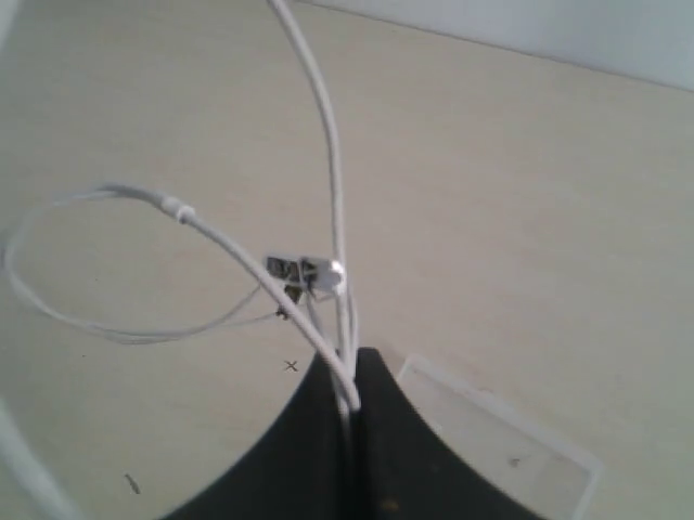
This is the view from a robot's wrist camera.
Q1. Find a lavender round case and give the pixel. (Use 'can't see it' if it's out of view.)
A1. can't see it

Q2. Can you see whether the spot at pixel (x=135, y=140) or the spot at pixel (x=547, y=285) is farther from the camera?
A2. the spot at pixel (x=135, y=140)

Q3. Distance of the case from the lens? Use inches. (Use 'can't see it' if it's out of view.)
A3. 11.6 inches

